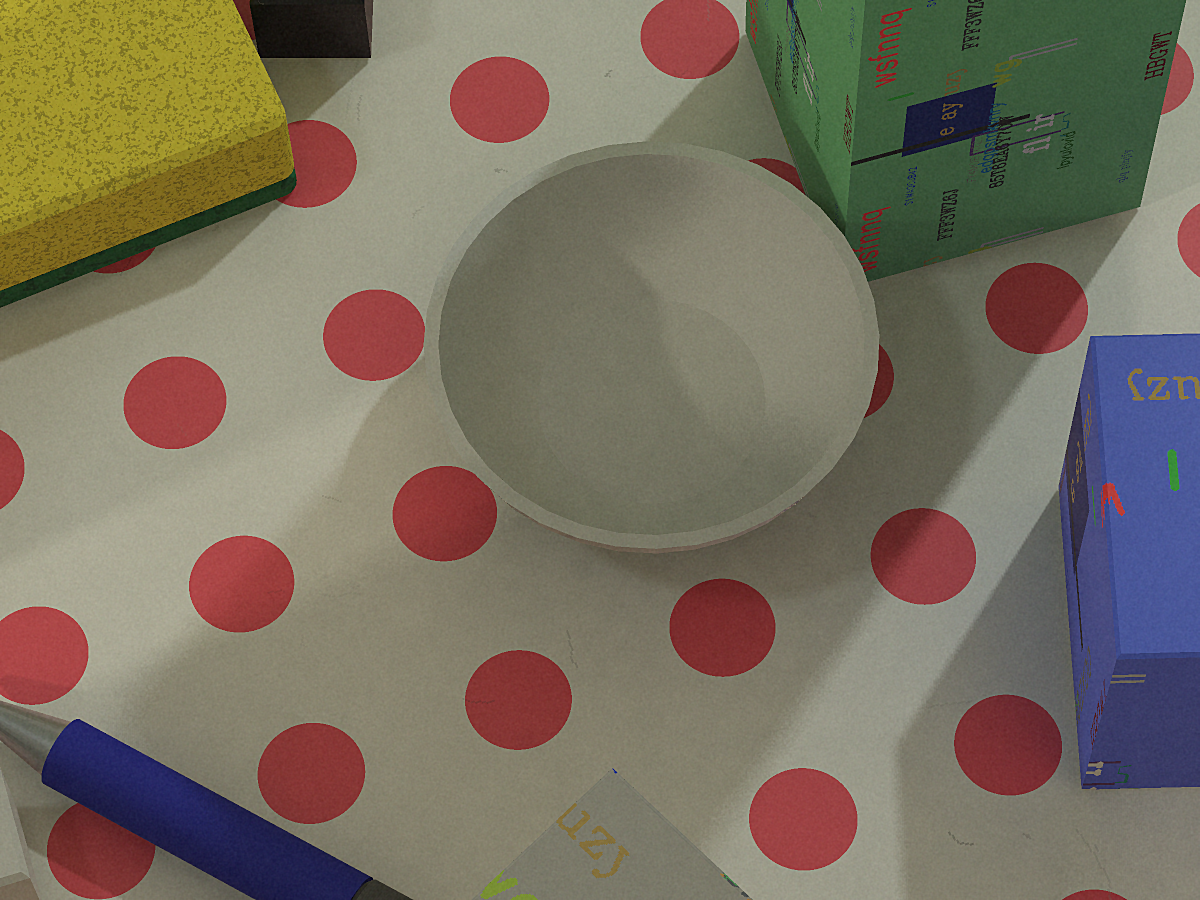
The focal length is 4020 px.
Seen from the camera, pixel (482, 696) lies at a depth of 81.8 cm.
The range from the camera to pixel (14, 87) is 84.4 cm.
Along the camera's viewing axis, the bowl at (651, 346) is 84.7 cm out.
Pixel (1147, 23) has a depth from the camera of 79.0 cm.
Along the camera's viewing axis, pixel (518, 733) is 81.4 cm out.
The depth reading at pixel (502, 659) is 82.1 cm.
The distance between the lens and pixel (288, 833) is 79.4 cm.
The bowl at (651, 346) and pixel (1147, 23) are 12.8 cm apart.
